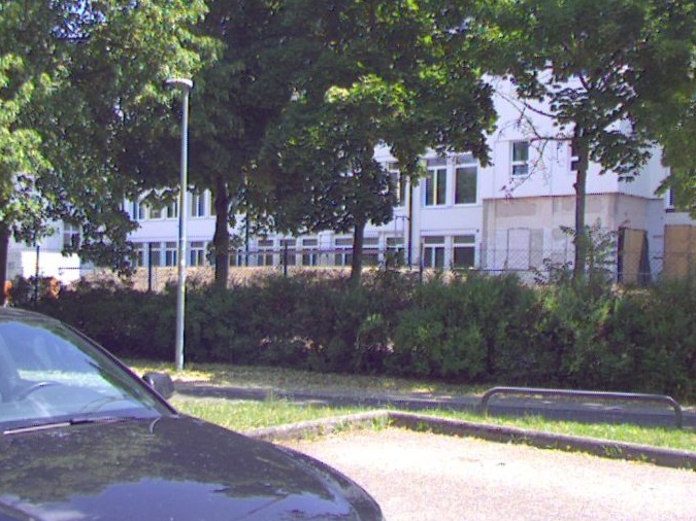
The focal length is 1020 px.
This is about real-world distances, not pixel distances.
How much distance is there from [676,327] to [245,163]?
8.77m

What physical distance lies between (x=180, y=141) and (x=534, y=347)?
24.2 feet

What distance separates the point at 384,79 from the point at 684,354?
19.9 feet

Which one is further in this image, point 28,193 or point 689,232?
point 689,232

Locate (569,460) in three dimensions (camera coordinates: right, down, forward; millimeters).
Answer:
(1834, 1611, 8699)

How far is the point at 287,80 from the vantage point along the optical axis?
60.5ft

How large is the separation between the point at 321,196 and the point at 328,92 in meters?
1.60

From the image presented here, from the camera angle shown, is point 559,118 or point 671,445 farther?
point 559,118

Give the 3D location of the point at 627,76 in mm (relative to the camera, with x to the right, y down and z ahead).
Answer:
(4327, -2762, 16580)

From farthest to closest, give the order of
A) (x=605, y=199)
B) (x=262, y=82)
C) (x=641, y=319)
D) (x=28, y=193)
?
(x=605, y=199), (x=262, y=82), (x=28, y=193), (x=641, y=319)

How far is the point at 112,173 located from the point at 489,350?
366 inches

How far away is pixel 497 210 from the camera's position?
2020 inches

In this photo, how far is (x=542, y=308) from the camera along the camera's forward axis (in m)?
15.2

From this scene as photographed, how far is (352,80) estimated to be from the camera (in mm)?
17107

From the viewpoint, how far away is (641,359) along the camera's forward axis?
15.1 meters

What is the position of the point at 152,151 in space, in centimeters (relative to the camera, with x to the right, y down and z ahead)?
(-402, -214, 2067)

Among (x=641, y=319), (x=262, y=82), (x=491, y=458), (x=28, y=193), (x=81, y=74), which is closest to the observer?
(x=491, y=458)

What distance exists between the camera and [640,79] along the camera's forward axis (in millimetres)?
16525

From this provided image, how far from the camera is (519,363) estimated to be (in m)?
16.5

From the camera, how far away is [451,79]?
55.9 ft

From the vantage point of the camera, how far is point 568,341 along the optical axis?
15.0 meters

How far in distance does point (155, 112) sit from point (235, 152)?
1.79 meters

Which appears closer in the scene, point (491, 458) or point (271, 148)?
point (491, 458)
